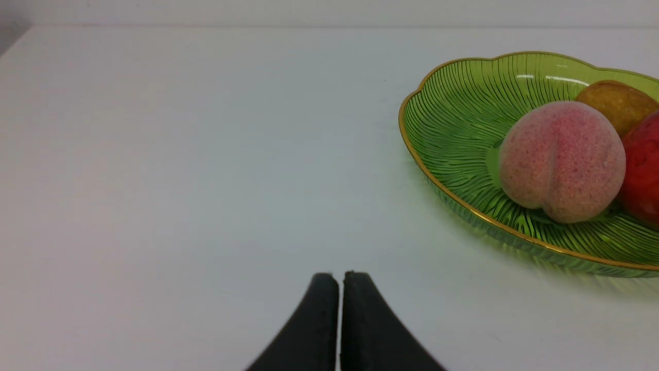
| pixel of the plate | [453, 113] |
